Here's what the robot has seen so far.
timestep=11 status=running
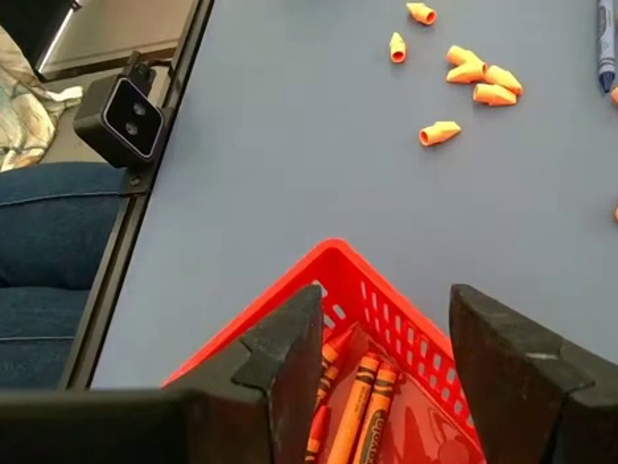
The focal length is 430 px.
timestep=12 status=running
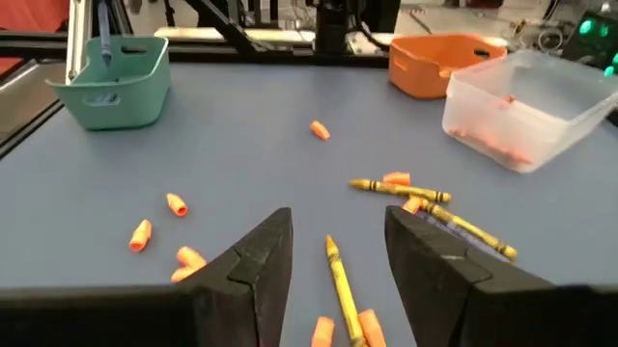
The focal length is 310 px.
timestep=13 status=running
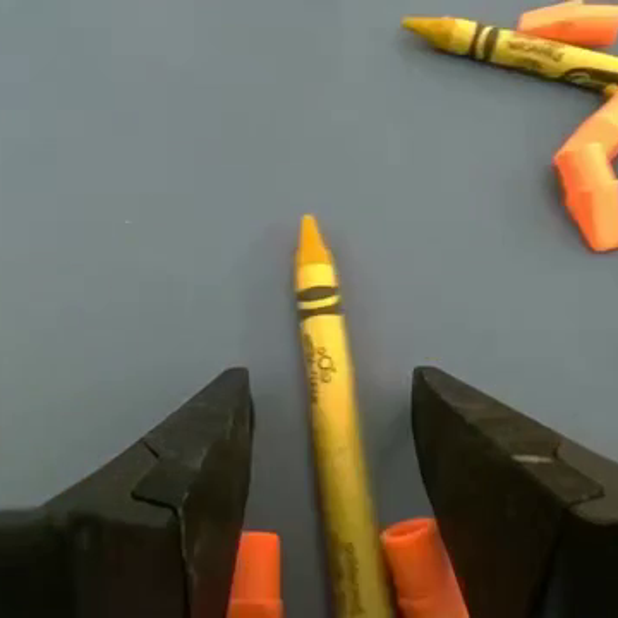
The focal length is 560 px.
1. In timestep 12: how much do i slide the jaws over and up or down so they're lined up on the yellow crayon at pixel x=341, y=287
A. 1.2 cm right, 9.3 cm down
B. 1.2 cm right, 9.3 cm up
A
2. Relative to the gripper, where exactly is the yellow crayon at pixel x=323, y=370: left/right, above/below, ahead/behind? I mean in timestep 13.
0.1 cm left, 0.7 cm up, 0.1 cm forward
